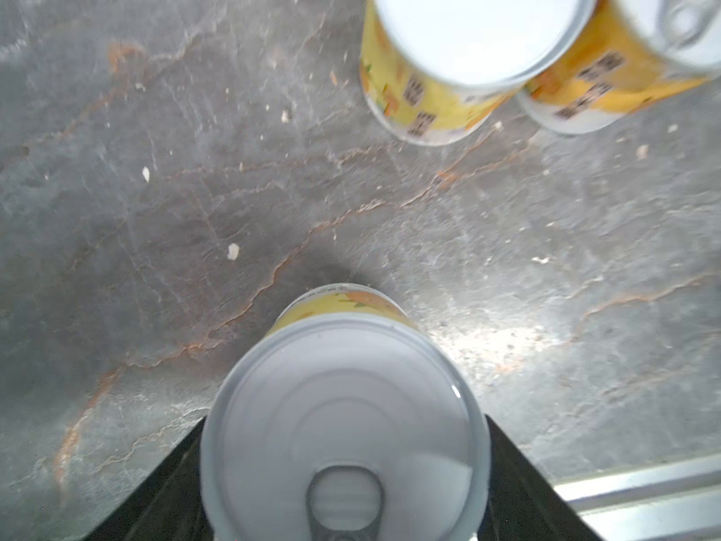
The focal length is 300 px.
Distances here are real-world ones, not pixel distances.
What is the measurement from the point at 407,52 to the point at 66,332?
0.21 metres

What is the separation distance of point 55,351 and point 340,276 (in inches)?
6.37

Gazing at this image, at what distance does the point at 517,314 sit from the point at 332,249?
106mm

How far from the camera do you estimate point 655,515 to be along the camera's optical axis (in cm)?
18.4

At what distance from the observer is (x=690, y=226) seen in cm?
17.2

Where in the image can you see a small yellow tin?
[345,411]

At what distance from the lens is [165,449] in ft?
0.54

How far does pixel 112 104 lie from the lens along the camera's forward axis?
14.9 centimetres

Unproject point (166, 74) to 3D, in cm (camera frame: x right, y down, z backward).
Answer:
(-10.2, -9.6, -15.0)

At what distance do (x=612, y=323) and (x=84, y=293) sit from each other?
11.34 inches

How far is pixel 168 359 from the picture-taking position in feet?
0.53

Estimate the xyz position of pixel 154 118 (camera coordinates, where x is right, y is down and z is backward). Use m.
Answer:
(-0.109, -0.075, -0.151)

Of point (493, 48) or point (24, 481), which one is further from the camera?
point (24, 481)

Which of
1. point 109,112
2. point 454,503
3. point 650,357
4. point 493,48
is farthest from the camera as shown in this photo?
point 650,357

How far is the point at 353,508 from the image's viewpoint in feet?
0.25

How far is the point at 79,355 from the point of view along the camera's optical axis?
0.16 meters

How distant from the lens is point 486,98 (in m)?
0.11

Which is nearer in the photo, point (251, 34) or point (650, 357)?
point (251, 34)
